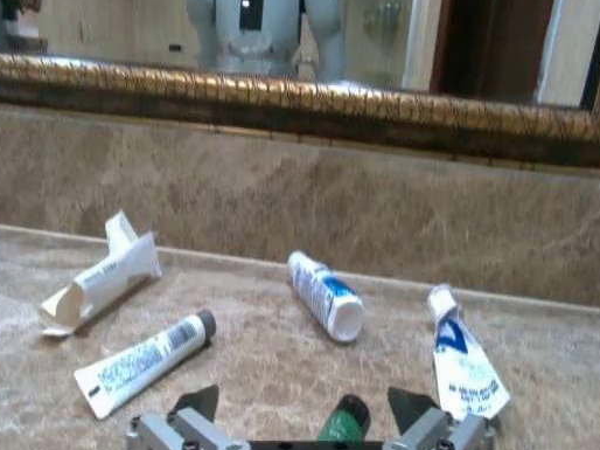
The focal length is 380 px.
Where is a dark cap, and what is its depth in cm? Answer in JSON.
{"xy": [207, 319], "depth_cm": 33.5}
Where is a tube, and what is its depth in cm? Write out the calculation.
Pixel: (111, 381)
Endpoints: (84, 397), (215, 331)
Apparent span = sqrt((215 - 84)**2 + (397 - 331)**2) = 147 px
Actual span ~ 11.3 cm
Depth = focal length * actual span / apparent span = 380 * 11.3 / 147 = 29.2 cm
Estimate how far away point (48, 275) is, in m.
0.43
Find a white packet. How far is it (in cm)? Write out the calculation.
Pixel: (132, 261)
Endpoints: (39, 309), (153, 235)
Apparent span = sqrt((153 - 39)**2 + (309 - 235)**2) = 136 px
Actual span ~ 13.3 cm
Depth = focal length * actual span / apparent span = 380 * 13.3 / 136 = 37.2 cm
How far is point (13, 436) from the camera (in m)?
0.24
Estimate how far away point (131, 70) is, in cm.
47.0
